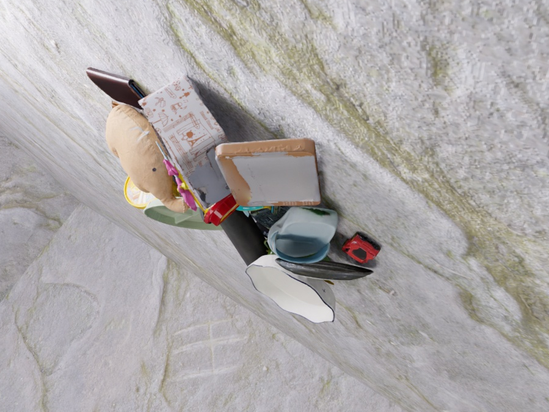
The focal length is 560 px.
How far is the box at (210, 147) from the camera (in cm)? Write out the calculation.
Edge pixels: (139, 104), (320, 196)
Actual size across the view ≈ 29.4 cm
Size in the image = √((320 − 139)² + (196 − 104)²) = 203 px
Depth = focal length × actual size / size in the image = 560 × 29.4 / 203 = 81.1 cm
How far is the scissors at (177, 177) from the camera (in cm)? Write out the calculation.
Edge pixels: (156, 142), (196, 210)
Actual size across the view ≈ 12.1 cm
Size in the image = √((196 − 156)² + (210 − 142)²) = 79 px
Depth = focal length × actual size / size in the image = 560 × 12.1 / 79 = 85.8 cm
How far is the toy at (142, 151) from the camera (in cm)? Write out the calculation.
Edge pixels: (113, 103), (182, 213)
Actual size across the view ≈ 22.5 cm
Size in the image = √((182 − 113)² + (213 − 103)²) = 130 px
Depth = focal length × actual size / size in the image = 560 × 22.5 / 130 = 96.9 cm
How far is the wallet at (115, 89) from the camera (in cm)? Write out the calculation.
Edge pixels: (86, 74), (145, 95)
Actual size across the view ≈ 11.1 cm
Size in the image = √((145 − 86)² + (95 − 74)²) = 63 px
Depth = focal length × actual size / size in the image = 560 × 11.1 / 63 = 98.7 cm
